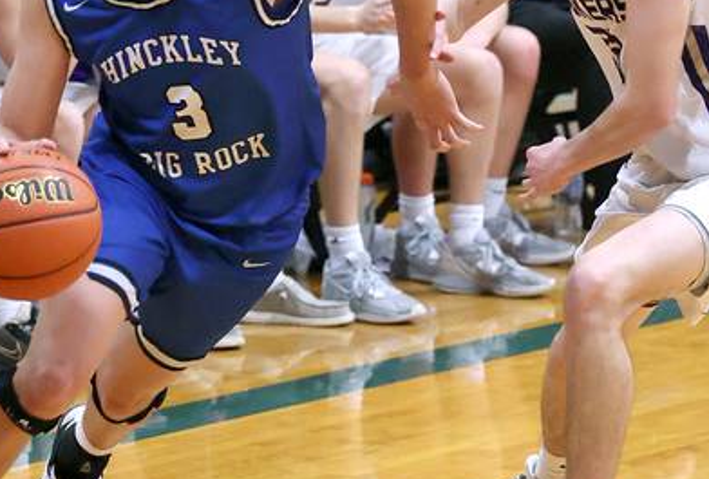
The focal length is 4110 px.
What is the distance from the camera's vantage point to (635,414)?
1024cm

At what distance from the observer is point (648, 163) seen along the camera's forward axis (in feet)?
27.3

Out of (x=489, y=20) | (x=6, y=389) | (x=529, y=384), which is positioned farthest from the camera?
(x=489, y=20)

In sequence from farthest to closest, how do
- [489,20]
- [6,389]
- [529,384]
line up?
1. [489,20]
2. [529,384]
3. [6,389]

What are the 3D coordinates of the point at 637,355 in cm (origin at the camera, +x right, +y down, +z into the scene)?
(79, 32, 1142)

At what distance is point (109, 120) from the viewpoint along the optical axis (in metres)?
7.89

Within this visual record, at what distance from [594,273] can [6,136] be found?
1126 millimetres

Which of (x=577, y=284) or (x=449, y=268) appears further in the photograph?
(x=449, y=268)

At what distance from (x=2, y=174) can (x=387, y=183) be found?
8.07m

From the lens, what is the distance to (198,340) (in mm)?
8060

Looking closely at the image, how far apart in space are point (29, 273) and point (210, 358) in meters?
4.51

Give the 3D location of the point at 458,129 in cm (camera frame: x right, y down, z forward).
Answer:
(21, -23, 845)

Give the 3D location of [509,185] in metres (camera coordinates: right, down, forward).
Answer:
(0.58, -0.20, 15.47)

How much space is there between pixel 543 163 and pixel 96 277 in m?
0.94

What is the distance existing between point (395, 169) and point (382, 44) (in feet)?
4.07

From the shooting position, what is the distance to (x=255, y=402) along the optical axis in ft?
35.0

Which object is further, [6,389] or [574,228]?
[574,228]

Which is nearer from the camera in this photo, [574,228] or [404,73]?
[404,73]

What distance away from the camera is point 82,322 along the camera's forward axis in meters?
7.31

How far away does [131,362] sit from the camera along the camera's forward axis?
805cm

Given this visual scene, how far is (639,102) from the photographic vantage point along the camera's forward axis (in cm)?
763

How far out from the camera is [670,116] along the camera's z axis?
7.66 meters

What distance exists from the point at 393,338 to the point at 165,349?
12.9 ft
